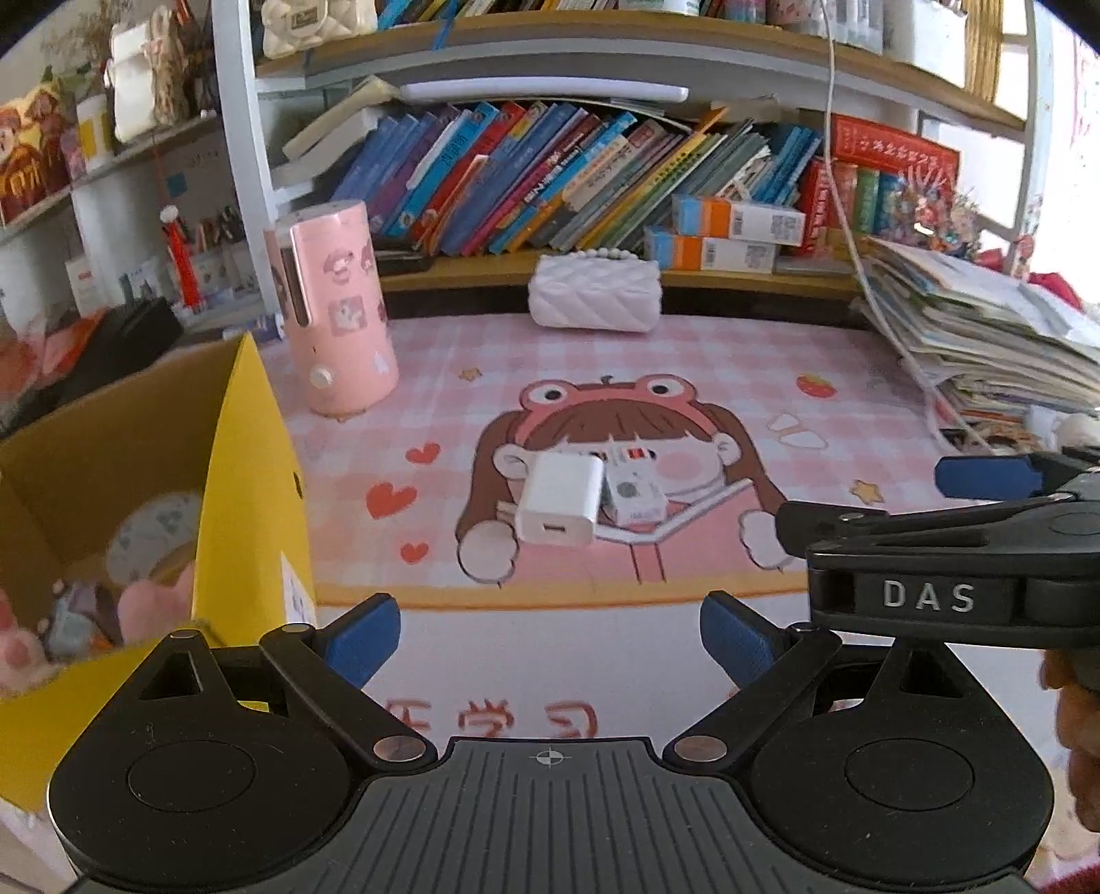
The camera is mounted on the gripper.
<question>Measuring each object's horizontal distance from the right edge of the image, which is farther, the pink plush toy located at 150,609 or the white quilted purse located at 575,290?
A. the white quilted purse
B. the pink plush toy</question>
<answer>B</answer>
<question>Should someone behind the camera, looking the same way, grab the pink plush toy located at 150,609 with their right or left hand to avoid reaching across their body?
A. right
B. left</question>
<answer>B</answer>
